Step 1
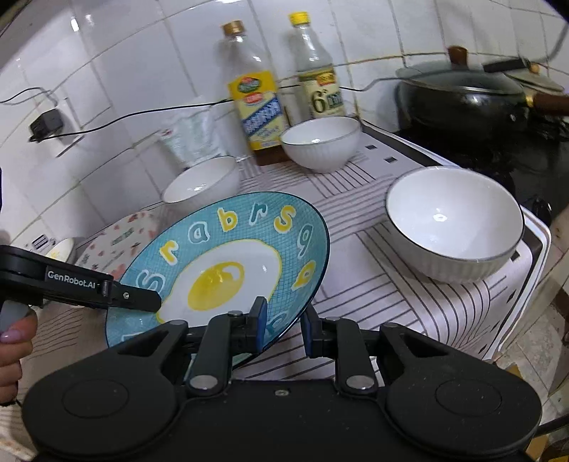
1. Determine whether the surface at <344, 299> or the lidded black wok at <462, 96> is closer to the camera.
the surface at <344, 299>
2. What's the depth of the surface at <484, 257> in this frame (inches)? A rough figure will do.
7 in
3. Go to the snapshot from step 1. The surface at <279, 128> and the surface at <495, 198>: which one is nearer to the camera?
the surface at <495, 198>
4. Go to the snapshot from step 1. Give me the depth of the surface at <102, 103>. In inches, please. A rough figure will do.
14 in
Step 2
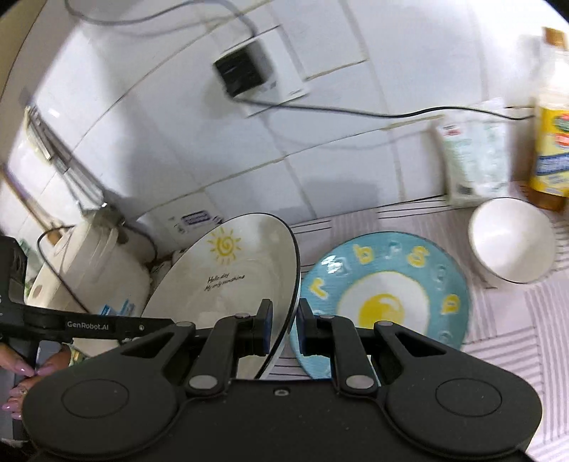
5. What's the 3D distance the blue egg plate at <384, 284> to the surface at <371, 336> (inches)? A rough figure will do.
9 in
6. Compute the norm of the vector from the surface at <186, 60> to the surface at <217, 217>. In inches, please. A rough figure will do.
11 in
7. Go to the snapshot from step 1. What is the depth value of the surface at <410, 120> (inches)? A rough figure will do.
16 in
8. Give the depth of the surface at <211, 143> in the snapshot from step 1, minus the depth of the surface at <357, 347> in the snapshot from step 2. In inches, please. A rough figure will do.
14 in
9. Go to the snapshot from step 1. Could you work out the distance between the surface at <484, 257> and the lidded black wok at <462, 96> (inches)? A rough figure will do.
11 in
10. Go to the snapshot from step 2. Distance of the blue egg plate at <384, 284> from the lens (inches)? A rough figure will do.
12 in
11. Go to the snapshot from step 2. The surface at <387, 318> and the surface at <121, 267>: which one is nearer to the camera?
the surface at <387, 318>
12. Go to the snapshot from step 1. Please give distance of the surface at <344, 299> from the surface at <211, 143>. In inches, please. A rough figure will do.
14 in
